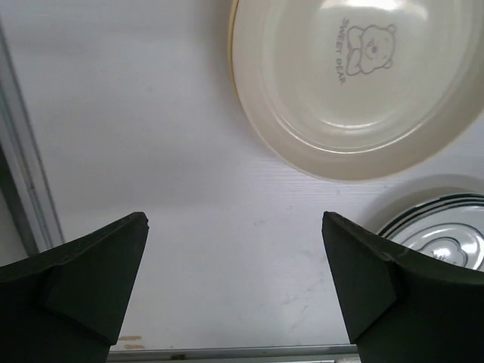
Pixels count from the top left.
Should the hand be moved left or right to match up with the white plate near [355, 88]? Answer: right
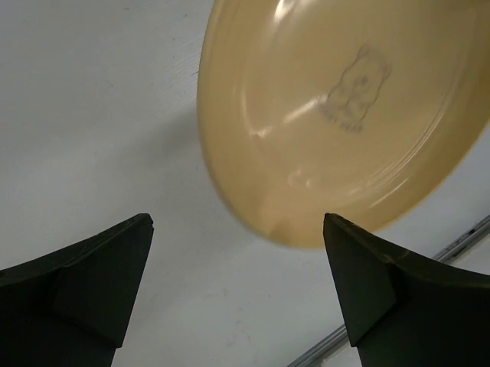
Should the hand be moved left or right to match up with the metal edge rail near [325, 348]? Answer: right
